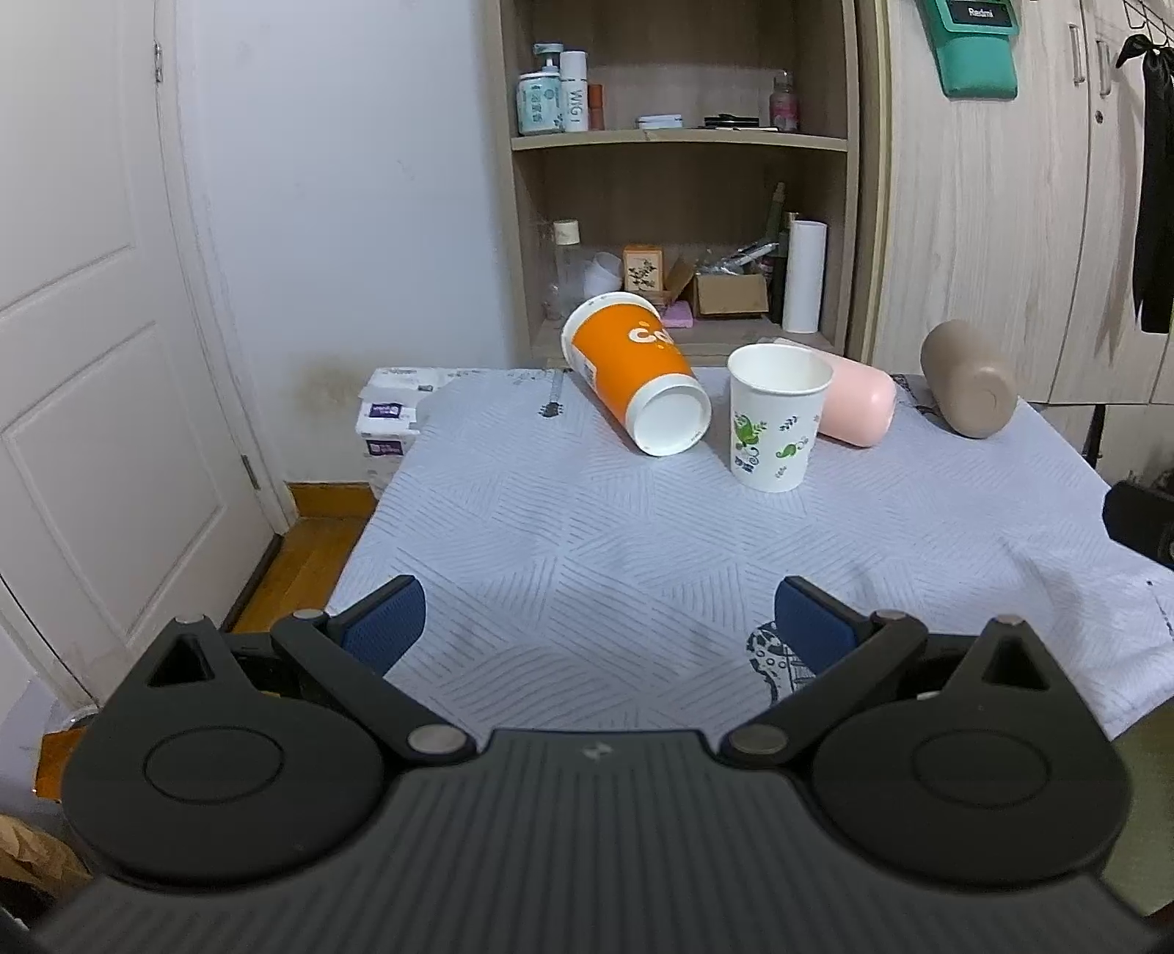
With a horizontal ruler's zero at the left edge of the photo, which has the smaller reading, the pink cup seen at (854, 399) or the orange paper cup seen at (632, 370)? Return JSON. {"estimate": "the orange paper cup"}
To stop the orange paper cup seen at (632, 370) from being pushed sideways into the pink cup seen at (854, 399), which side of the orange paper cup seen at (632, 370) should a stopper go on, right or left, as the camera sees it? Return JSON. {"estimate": "right"}
